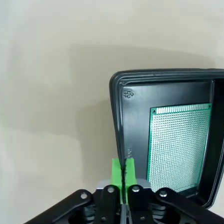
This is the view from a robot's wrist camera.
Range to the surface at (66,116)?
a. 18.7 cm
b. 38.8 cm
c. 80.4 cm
a
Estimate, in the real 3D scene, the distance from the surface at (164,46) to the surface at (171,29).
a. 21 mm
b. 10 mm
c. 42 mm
a
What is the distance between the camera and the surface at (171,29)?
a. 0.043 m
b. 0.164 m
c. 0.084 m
b
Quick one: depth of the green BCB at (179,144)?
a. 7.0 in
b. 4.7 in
a
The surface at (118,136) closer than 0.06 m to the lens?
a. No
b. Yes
a
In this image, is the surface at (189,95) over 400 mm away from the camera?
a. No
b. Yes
a
